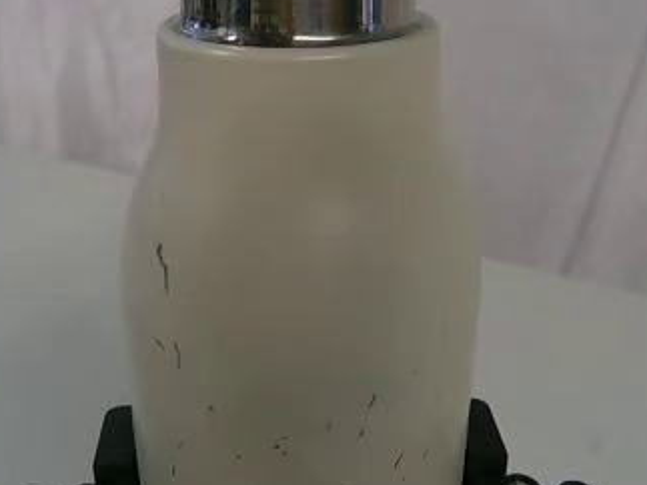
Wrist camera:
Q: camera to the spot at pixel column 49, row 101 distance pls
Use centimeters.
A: 66.8 centimeters
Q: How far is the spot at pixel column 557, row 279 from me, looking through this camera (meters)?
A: 0.486 meters
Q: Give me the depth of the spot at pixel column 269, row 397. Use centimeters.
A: 13.3 centimeters
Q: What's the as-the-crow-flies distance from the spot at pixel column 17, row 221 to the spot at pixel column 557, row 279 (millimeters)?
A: 347 millimeters
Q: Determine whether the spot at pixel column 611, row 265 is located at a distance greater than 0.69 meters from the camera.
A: no
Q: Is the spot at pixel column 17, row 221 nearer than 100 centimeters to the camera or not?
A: yes
